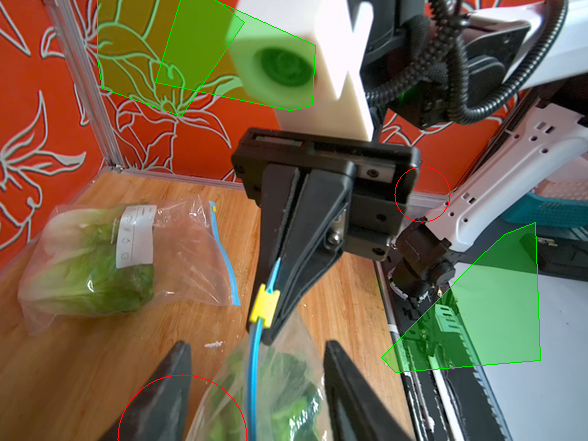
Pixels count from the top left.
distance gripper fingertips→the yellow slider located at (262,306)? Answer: 17 mm
